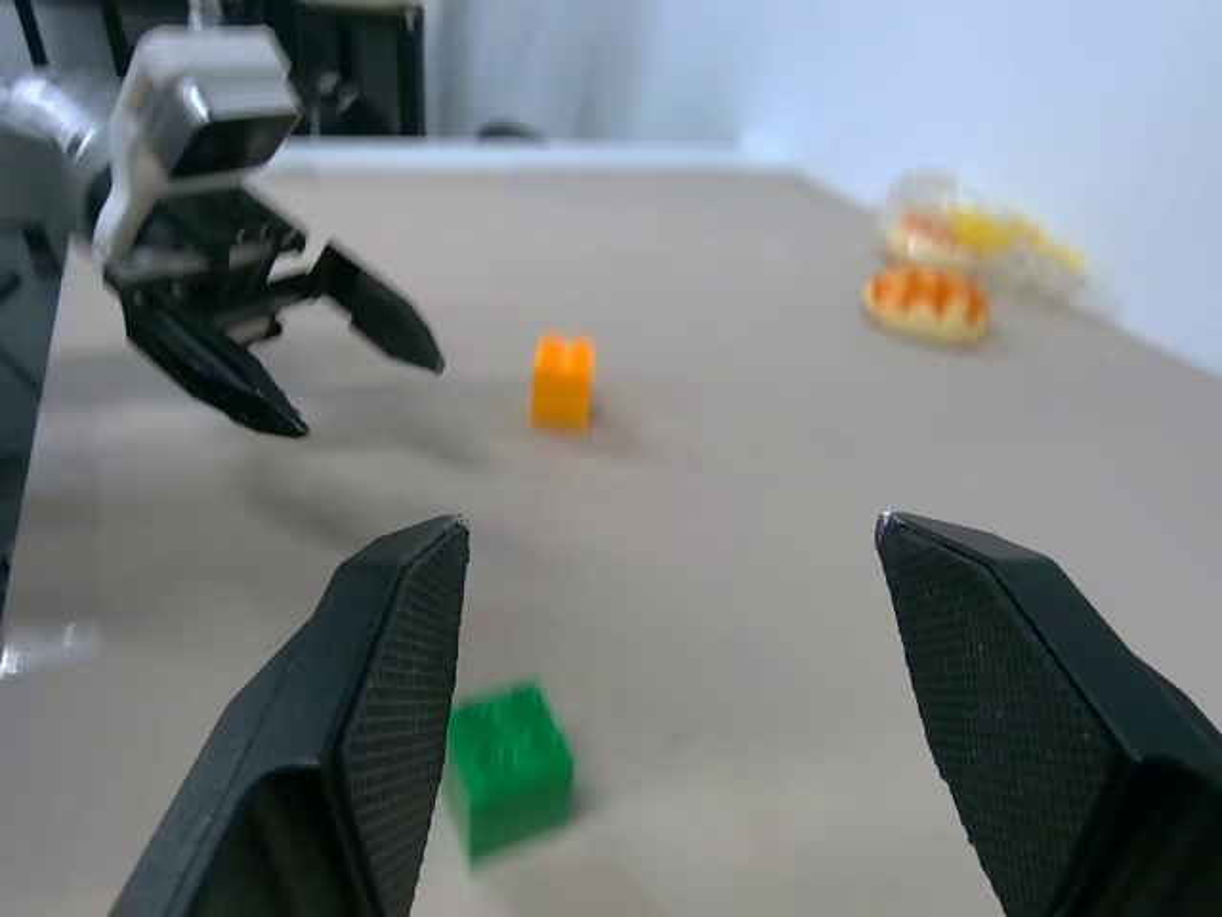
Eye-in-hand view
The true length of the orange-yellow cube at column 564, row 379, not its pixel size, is 4.9 centimetres.
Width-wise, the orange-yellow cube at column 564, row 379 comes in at 3.2 centimetres.
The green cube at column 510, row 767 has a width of 3.6 centimetres.
